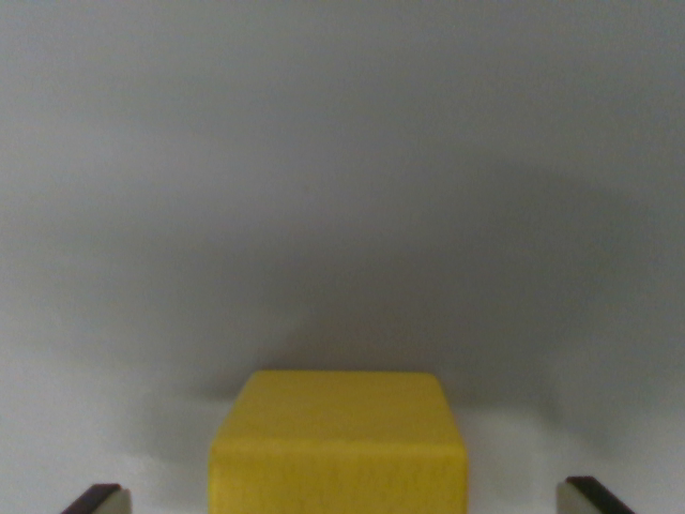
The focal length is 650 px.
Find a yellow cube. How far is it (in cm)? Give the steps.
Pixel: (338, 439)
Edge pixels: (212, 442), (462, 442)
Apparent size = 462 - 212 = 250 px
True size ≈ 4.4 cm
Depth = focal length · true size / apparent size = 650 · 4.4 / 250 = 11.4 cm
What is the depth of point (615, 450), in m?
0.15
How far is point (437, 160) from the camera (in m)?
0.14
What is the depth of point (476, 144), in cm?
14.1
